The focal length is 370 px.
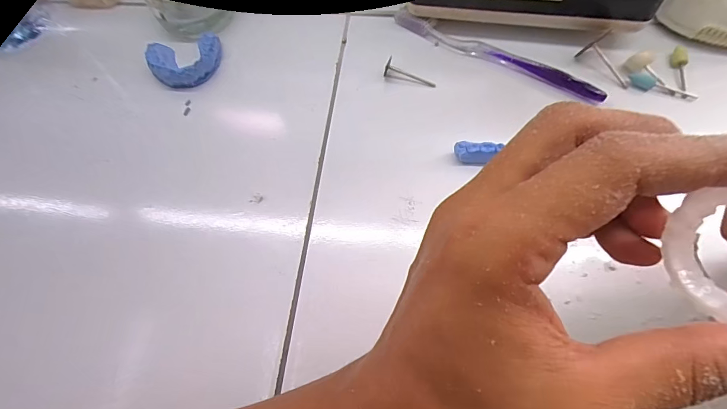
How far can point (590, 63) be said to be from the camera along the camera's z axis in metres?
0.31

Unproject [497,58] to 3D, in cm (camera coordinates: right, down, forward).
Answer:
(11.4, -12.4, 31.6)

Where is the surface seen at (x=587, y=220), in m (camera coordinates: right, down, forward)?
(0.064, 0.005, 0.106)

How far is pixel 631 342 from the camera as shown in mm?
117

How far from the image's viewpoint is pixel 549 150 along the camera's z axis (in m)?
0.13

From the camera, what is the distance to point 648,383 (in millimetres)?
109

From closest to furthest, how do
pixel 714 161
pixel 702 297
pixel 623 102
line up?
1. pixel 714 161
2. pixel 702 297
3. pixel 623 102

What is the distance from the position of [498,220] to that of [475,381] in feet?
0.16

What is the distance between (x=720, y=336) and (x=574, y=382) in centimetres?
4.5

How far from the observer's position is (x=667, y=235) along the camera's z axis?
0.13 m

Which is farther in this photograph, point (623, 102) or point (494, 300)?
point (623, 102)

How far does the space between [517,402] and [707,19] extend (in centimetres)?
35.6

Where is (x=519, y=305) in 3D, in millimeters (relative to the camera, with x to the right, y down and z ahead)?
(47, 30, 112)

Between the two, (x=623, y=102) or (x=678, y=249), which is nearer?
(x=678, y=249)

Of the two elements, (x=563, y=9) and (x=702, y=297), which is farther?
(x=563, y=9)

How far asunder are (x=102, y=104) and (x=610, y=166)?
1193mm

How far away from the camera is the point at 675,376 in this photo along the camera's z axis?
0.11 m

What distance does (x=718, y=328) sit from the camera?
112 mm

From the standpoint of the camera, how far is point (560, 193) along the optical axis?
0.11m

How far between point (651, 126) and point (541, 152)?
36 millimetres

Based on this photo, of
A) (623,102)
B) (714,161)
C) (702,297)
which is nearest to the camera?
(714,161)

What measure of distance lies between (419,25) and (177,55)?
22.4cm

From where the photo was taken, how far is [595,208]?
0.10 m
